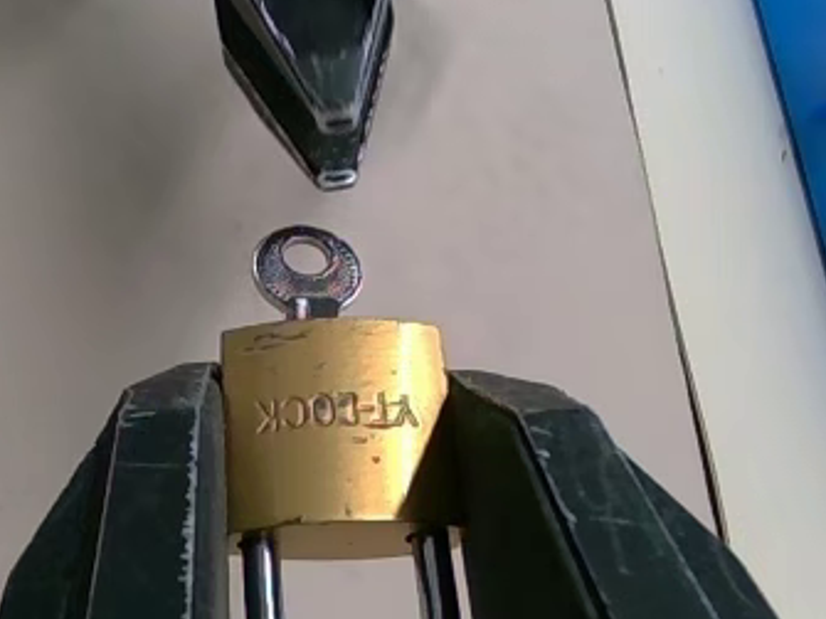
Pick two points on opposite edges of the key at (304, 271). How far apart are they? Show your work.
Real size ~ 1.3 cm
Edges: (252, 271), (361, 271)
Size in pixels = 361 - 252 = 109 px
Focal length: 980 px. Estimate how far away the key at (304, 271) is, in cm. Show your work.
Distance from the camera = focal length * real size / size in pixels = 980 * 1.3 / 109 = 11.7 cm
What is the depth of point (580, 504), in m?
0.07
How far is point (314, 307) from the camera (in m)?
0.11
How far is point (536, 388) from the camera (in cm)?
9.7
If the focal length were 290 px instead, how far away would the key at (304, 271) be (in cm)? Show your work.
Distance from the camera = focal length * real size / size in pixels = 290 * 1.3 / 109 = 3.5 cm
